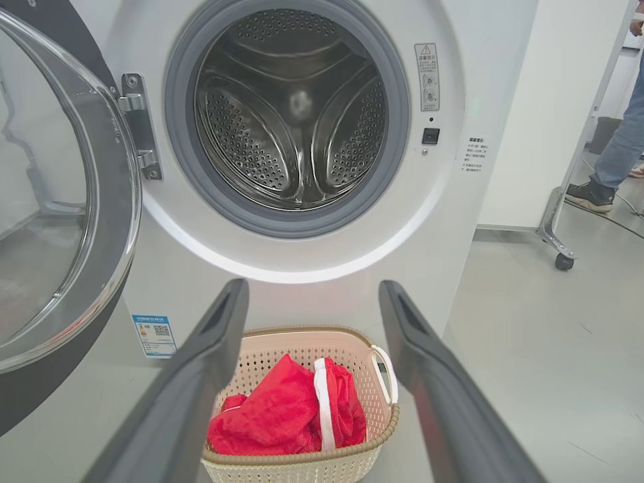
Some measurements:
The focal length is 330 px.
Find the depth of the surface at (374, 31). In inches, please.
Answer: 16.4 in.
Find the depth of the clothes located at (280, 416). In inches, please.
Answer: 18.7 in.
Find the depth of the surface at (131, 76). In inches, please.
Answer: 17.0 in.
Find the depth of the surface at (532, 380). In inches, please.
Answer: 30.5 in.
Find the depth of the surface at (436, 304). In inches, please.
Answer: 23.5 in.
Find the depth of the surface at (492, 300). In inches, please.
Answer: 40.0 in.
